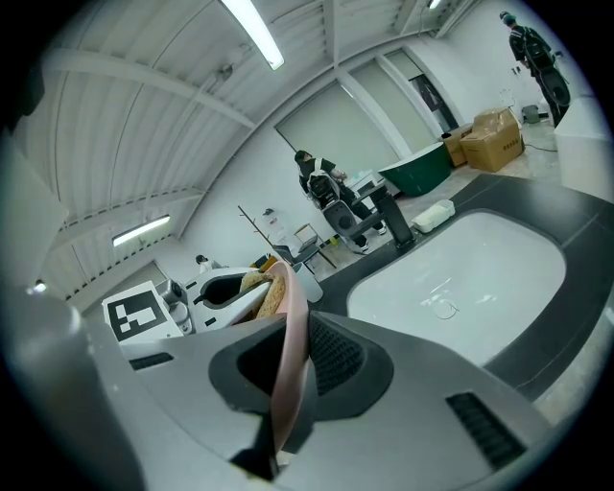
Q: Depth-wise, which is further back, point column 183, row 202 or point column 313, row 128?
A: Point column 183, row 202.
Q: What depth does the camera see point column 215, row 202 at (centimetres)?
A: 302 cm.
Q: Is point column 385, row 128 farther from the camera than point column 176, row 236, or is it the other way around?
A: Point column 176, row 236.
